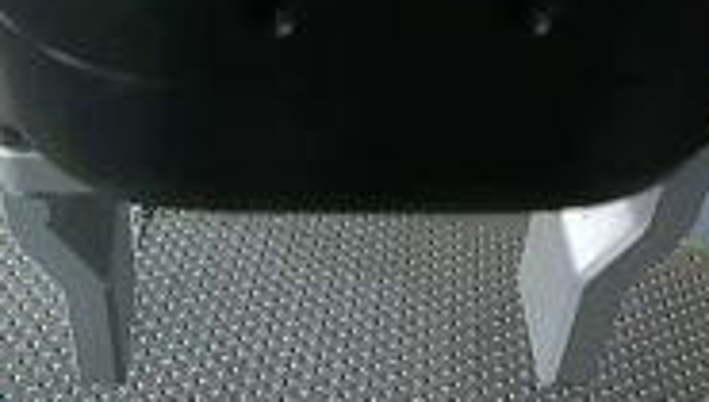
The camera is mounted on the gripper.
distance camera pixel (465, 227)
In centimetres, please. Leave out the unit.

107.1

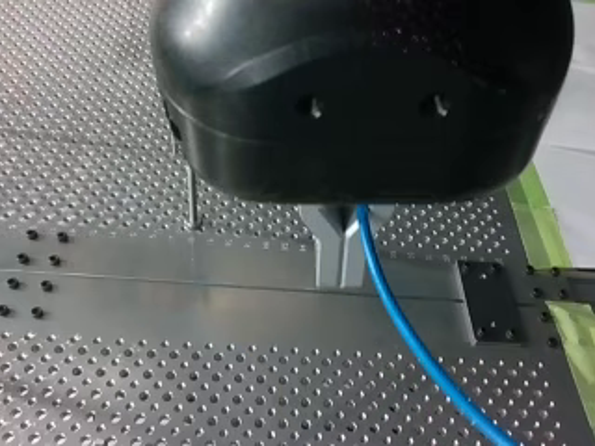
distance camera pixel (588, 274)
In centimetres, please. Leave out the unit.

63.7

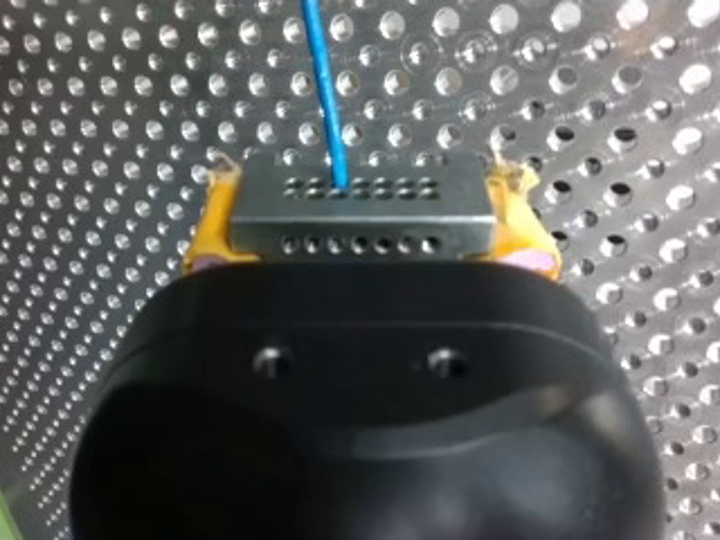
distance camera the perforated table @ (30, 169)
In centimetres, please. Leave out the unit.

35.6

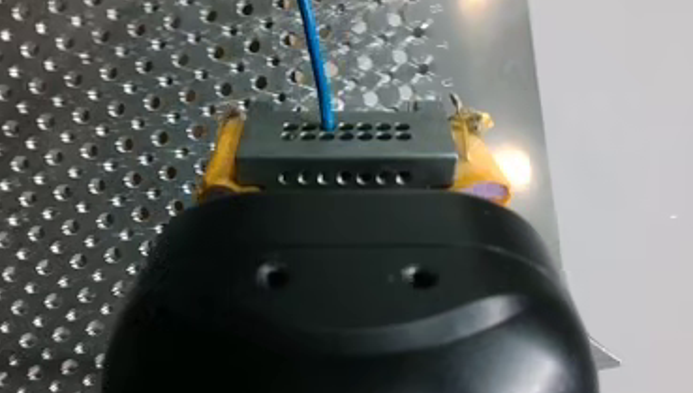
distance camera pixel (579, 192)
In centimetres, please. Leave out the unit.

33.8

